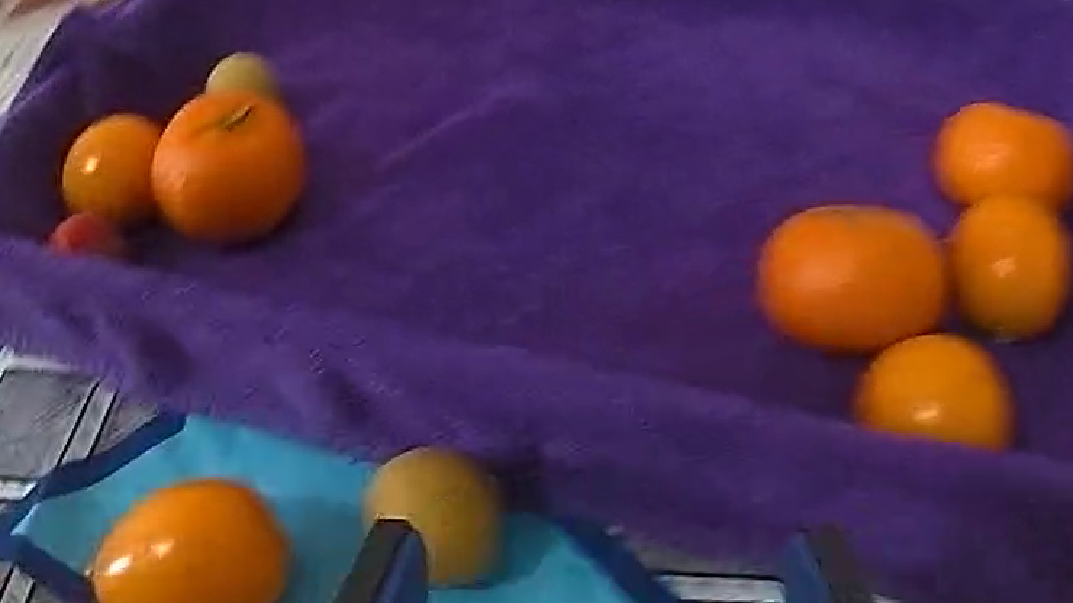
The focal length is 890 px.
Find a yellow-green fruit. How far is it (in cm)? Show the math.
Location: (445, 505)
Endpoints: (387, 462), (501, 565)
Size in the image = √((501 − 387)² + (565 − 462)²) = 154 px
True size ≈ 2.9 cm
Depth = focal length × true size / size in the image = 890 × 2.9 / 154 = 16.8 cm
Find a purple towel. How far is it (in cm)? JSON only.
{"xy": [590, 55], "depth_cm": 28.7}
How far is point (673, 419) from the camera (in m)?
0.157
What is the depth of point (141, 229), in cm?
22.4
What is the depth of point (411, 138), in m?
0.257
